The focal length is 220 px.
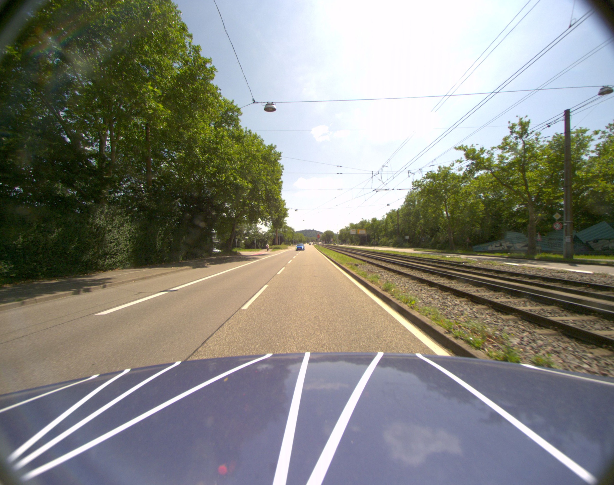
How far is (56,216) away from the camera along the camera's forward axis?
10.4 metres

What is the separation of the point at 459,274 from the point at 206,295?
11245 millimetres

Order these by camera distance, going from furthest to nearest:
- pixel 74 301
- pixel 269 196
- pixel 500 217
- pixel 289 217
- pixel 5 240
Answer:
pixel 500 217, pixel 289 217, pixel 269 196, pixel 5 240, pixel 74 301

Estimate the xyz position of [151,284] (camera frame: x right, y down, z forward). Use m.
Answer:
(-7.43, 1.86, 10.22)

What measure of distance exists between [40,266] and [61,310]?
567 centimetres

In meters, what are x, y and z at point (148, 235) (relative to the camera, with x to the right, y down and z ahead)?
(-11.51, -0.66, 15.53)

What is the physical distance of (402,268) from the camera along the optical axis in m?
13.2

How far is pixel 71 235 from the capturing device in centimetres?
1070

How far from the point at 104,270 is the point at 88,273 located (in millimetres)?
1032

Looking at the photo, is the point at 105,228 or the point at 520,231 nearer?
the point at 105,228

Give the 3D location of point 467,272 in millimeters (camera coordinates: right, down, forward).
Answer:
(8441, 1471, 11422)

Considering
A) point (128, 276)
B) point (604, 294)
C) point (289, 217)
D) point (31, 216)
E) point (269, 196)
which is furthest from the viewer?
point (289, 217)

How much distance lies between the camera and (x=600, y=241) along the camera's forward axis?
27.4m

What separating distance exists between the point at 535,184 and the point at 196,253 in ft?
117

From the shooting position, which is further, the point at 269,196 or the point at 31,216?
the point at 269,196

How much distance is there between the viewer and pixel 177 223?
2003cm

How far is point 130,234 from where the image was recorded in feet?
46.6

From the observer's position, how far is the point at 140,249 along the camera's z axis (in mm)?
14826

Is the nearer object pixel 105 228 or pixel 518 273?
pixel 518 273

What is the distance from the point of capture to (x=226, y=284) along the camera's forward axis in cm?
938

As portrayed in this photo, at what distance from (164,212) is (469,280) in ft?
64.2

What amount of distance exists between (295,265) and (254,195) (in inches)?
364

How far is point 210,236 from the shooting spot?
2582cm
